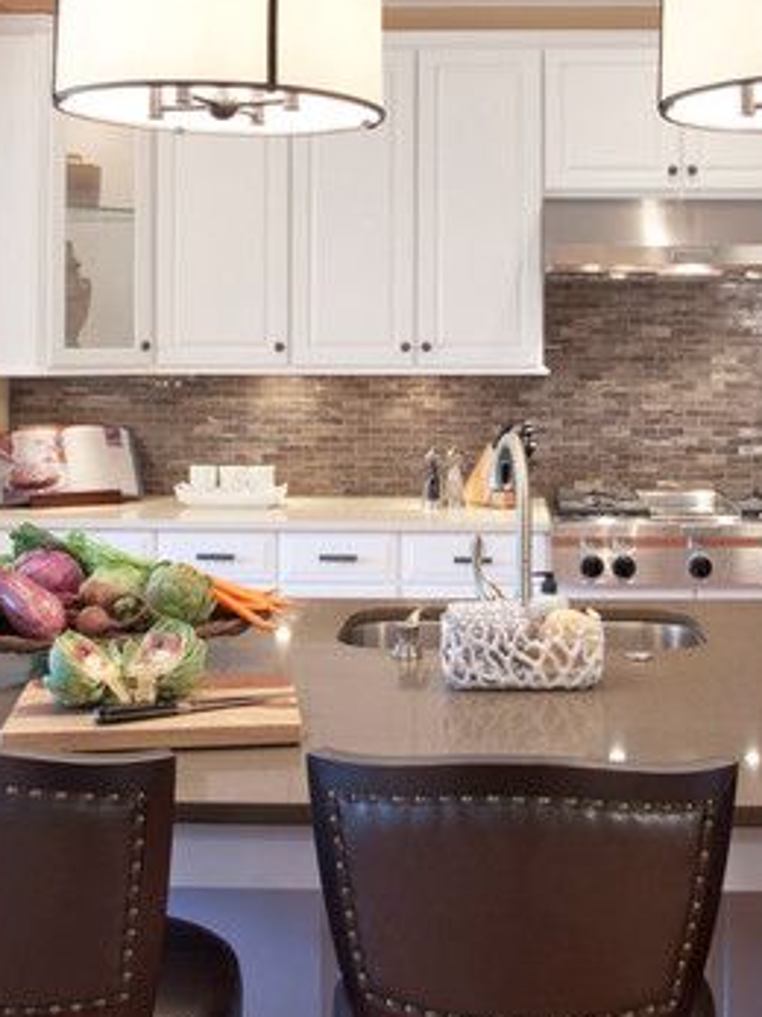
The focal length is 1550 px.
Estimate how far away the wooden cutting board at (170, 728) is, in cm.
199.5
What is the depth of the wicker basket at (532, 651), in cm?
226.8
